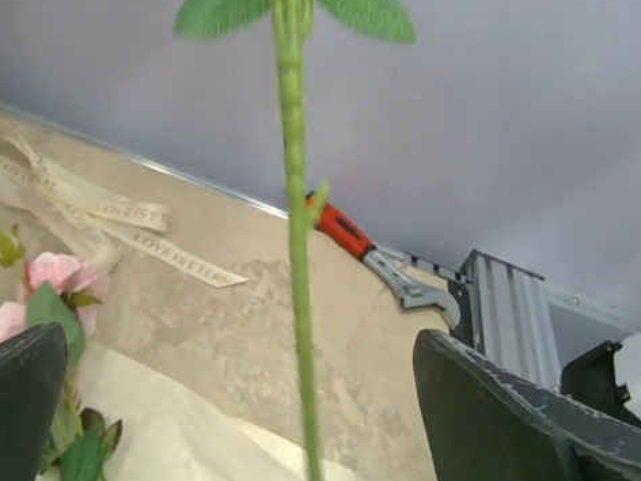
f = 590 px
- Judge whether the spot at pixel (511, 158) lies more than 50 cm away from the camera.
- yes
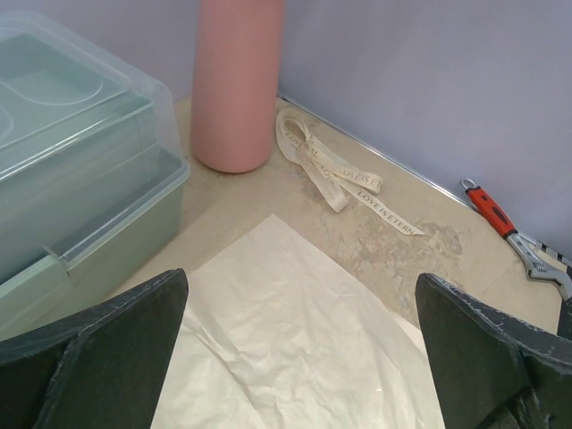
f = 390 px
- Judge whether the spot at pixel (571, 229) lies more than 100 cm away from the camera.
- no
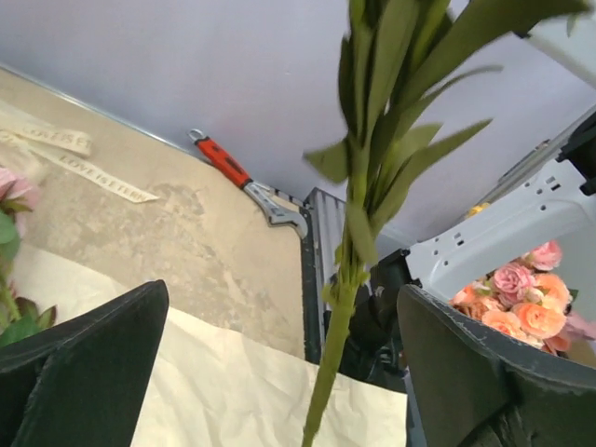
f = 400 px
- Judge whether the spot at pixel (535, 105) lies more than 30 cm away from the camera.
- yes
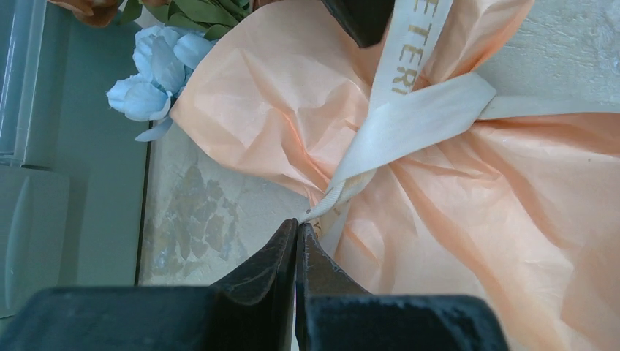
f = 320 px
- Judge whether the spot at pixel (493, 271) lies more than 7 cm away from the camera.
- yes
